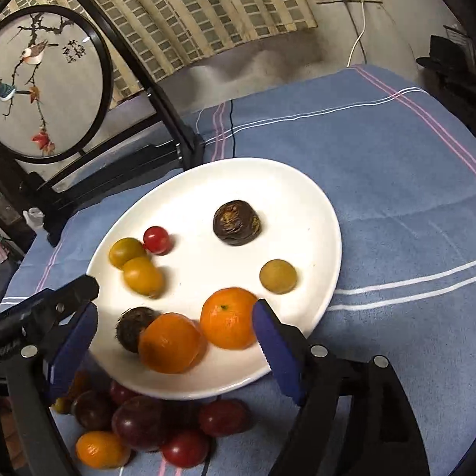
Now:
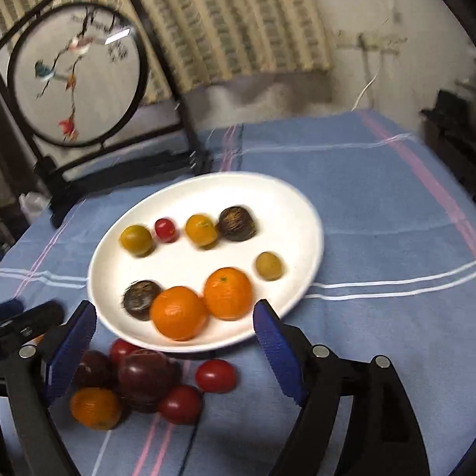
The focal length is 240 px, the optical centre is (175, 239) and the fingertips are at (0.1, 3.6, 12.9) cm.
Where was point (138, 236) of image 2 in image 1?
[128, 252]
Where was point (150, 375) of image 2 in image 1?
[149, 425]
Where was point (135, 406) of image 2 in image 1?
[139, 450]
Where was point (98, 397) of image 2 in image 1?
[101, 441]
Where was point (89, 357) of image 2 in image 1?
[91, 400]
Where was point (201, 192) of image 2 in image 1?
[191, 189]
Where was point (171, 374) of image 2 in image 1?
[170, 424]
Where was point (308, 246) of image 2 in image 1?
[323, 241]
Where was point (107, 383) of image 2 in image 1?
[111, 424]
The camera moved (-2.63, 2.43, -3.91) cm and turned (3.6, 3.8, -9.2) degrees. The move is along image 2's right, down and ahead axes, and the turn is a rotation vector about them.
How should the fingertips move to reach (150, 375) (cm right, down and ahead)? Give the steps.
Match in image 1: (149, 425)
Lens distortion: too large to triangulate
Estimated depth ≈ 13.5 cm
Right of the camera ≈ -1.6 cm
Down from the camera ≈ 8.7 cm
From the fingertips = (right, down, depth) - fingertips = (-1.6, 8.7, 13.5) - (0.1, 3.6, 12.9) = (-1.7, 5.1, 0.6) cm
Would closing now pinch that exact spot? no
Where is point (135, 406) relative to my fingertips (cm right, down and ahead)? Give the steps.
Match in image 1: (139, 450)
Lens distortion: too large to triangulate
Estimated depth ≈ 15.1 cm
Right of the camera ≈ -3.1 cm
Down from the camera ≈ 12.9 cm
From the fingertips = (right, down, depth) - fingertips = (-3.1, 12.9, 15.1) - (0.1, 3.6, 12.9) = (-3.2, 9.3, 2.2) cm
Would closing now pinch that exact spot? no
